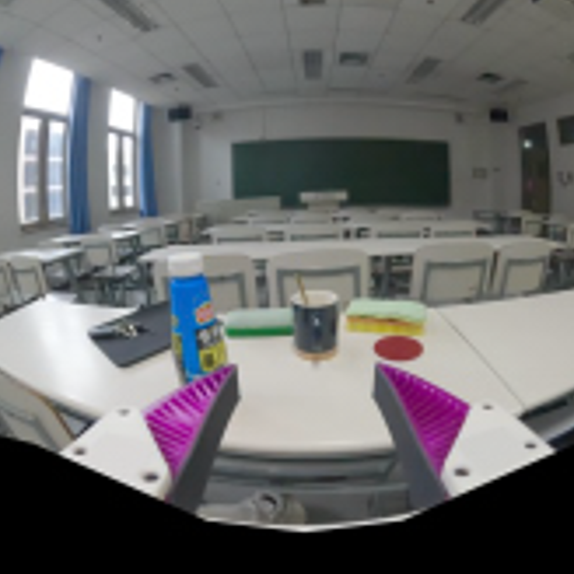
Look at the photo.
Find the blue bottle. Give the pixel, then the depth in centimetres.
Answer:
<190, 316>, 32 cm
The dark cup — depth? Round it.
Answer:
47 cm
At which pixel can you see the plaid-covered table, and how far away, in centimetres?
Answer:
I can't tell, because I don't see any plaid-covered table.
